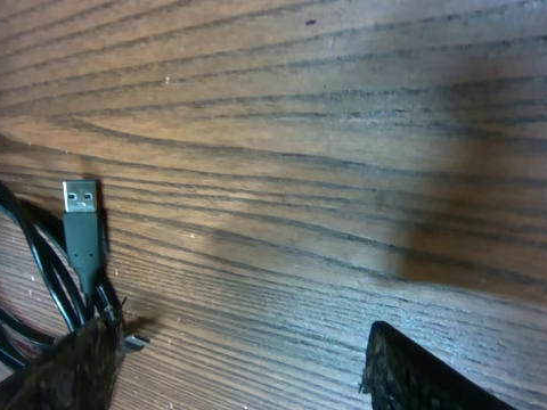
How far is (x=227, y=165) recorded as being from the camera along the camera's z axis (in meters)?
0.123

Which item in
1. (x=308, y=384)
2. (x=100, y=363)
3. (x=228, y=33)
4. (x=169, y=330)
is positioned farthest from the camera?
(x=169, y=330)

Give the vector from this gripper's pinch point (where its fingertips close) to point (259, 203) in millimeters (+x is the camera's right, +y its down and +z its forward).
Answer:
(2, -35, 28)

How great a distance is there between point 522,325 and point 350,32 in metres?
0.090

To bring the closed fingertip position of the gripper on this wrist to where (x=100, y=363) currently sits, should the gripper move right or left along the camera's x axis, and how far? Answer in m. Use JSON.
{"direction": "left", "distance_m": 0.032}

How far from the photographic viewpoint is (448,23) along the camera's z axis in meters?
0.090

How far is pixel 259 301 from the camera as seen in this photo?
0.133 meters

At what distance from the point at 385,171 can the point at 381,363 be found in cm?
5.0

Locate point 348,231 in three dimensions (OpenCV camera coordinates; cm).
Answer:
(2.2, 0.8, 11.4)

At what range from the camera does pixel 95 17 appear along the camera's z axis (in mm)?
126

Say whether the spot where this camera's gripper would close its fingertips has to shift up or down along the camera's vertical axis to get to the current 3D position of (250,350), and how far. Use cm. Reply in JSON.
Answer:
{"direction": "down", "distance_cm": 2.1}

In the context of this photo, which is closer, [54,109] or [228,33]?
[228,33]

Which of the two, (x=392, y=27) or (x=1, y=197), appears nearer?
(x=392, y=27)

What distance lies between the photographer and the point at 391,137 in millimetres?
102

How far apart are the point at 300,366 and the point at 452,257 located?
0.217 feet

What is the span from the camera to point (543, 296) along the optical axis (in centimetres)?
9.9

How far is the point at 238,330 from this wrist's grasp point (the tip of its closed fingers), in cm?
4.8

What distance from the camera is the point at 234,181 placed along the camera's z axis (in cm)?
12.4

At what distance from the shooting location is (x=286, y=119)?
0.111 m

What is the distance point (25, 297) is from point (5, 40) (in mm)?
132

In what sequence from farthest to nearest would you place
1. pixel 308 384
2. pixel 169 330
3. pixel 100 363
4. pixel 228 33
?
pixel 169 330
pixel 308 384
pixel 228 33
pixel 100 363

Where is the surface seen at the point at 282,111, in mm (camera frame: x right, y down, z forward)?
(2, -28, 111)

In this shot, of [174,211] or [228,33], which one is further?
[174,211]

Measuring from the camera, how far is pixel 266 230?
0.408ft

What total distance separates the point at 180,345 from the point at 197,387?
0.068ft

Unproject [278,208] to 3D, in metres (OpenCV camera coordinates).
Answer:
(0.001, 0.001, 0.120)

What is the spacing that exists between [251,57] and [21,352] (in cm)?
22.0
